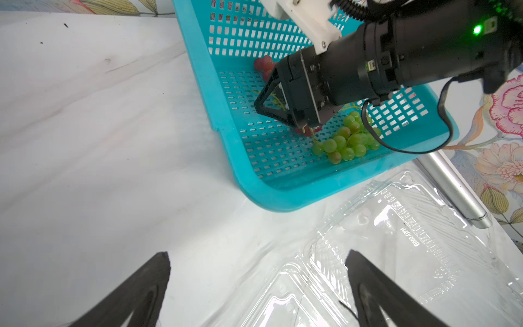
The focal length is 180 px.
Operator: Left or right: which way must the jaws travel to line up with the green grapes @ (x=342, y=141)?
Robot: right
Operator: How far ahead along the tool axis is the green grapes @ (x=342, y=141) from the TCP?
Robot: around 0.182 meters
